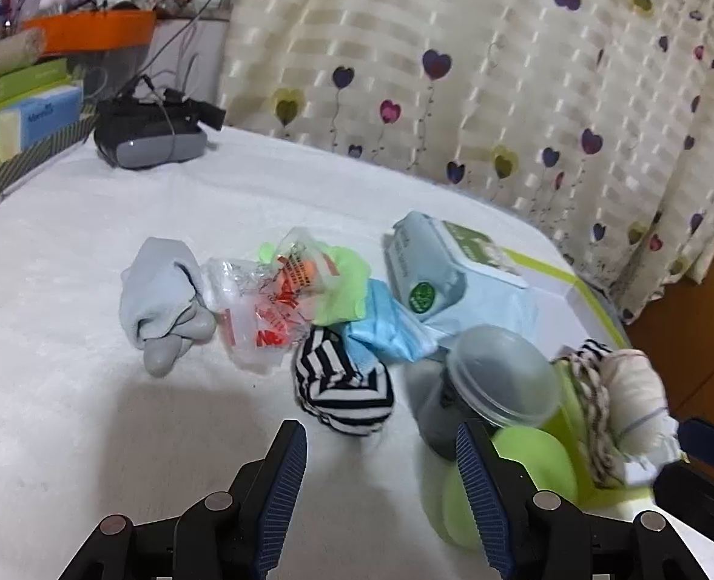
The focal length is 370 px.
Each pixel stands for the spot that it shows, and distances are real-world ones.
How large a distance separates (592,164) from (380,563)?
961 millimetres

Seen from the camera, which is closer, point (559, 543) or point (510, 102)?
point (559, 543)

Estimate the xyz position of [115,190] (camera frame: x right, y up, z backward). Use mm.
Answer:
(-252, 111, -323)

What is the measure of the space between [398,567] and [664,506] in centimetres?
12.2

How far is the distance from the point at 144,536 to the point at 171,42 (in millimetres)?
867

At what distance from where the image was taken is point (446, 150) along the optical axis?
710 mm

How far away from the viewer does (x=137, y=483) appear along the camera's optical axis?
13.6 cm

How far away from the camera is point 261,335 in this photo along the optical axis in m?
0.195

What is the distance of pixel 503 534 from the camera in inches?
2.46

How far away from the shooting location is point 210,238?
0.989 ft

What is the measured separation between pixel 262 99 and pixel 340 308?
1.839ft

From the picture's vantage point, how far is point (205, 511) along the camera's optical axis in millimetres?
69

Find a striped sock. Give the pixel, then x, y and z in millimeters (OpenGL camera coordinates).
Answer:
[344, 387], at (-6, -49, -185)

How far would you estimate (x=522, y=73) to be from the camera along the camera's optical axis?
0.624 meters

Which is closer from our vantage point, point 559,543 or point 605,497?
point 559,543

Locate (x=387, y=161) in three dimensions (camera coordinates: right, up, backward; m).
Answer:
(0.061, 0.273, -0.758)

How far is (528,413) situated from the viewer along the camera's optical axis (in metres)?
0.167
